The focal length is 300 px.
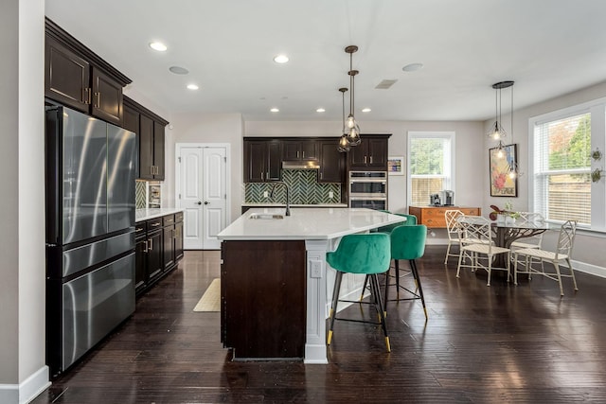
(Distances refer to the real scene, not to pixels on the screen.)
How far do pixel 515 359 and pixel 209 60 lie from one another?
4056 millimetres

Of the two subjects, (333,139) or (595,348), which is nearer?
(595,348)

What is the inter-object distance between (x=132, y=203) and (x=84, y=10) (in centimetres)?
168

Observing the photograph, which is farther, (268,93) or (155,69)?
(268,93)

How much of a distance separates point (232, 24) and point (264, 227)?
188 cm

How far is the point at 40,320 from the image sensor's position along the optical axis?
1805 millimetres

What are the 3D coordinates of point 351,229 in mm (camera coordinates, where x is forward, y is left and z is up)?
(2365, -387, -218)

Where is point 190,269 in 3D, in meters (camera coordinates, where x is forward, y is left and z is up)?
(4.54, 1.71, -1.02)

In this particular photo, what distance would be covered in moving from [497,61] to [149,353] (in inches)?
182

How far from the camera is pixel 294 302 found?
208cm

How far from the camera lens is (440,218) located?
238 inches

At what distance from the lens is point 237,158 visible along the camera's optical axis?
5957 mm

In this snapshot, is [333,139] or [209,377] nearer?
[209,377]

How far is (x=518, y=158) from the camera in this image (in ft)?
18.4

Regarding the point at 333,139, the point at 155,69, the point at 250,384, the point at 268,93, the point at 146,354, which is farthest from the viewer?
the point at 333,139

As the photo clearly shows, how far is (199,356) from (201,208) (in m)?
4.09

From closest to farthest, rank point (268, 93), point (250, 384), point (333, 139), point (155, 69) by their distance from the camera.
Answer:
point (250, 384)
point (155, 69)
point (268, 93)
point (333, 139)

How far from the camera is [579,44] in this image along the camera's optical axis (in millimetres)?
3125

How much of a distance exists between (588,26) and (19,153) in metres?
4.56

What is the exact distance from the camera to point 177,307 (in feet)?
10.1

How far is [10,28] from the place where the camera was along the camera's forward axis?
1.66 m

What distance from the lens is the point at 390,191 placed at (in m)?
6.62

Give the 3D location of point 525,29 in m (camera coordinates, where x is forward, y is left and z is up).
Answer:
(2.82, -2.10, 1.63)
